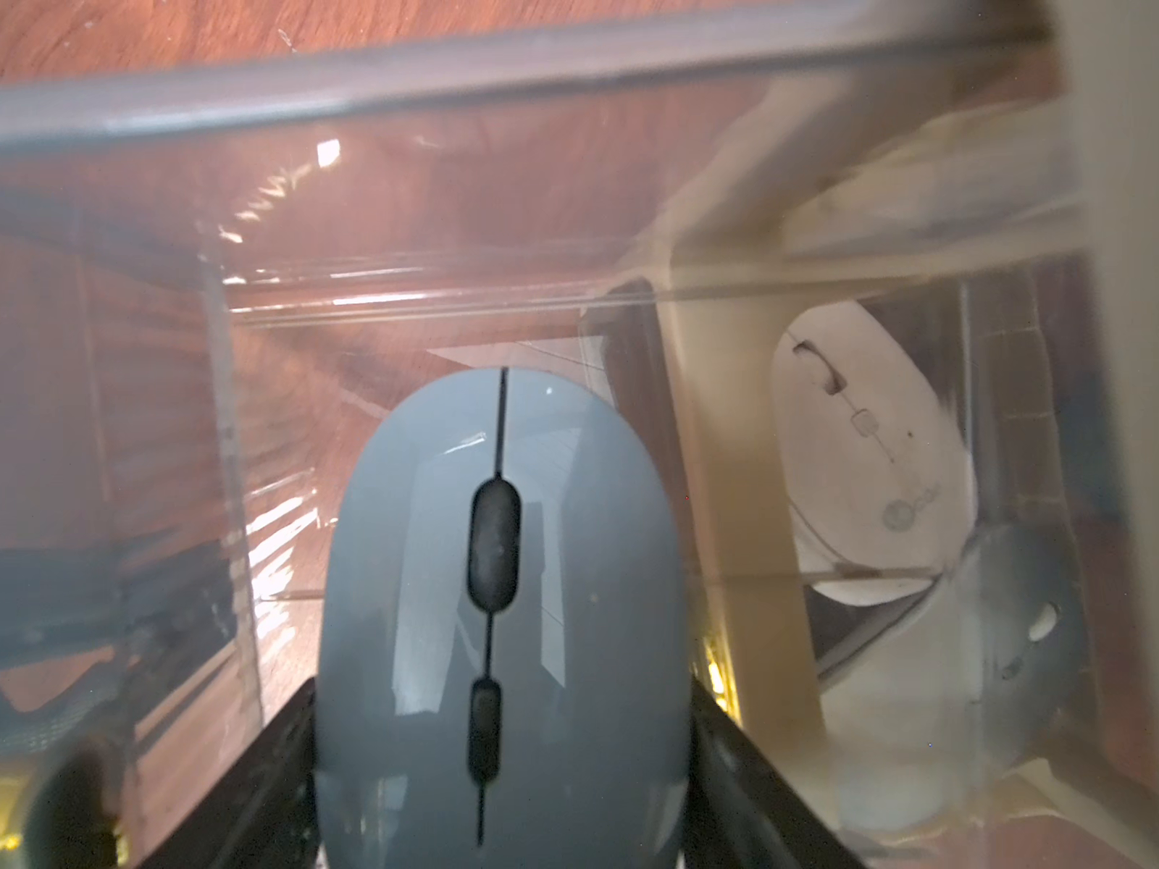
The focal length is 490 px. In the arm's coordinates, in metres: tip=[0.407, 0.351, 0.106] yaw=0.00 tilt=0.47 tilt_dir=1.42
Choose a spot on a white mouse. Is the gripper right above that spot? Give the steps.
White mouse: pixel (505, 701)
Spot straight below the gripper: (512, 708)
Offset right in the picture ≈ -0.003 m
Offset up in the picture ≈ 0.013 m
Picture right, in the arm's axes = (cos(yaw), sin(yaw)) = (cos(0.00), sin(0.00)) = (1.000, 0.000)
Picture up, in the arm's axes = (-sin(yaw), cos(yaw)) = (0.000, 1.000)
Move = offset right × picture right + offset up × picture up = -0.003 × (1.000, 0.000) + 0.013 × (0.000, 1.000) = (-0.003, 0.013) m
Target = tip + move = (0.407, 0.351) + (-0.003, 0.013) = (0.404, 0.364) m
Distance to move = √((-0.003)² + 0.013²) = 0.013 m
Lined up (within 0.02 m)? 0.013 < 0.02, so yes
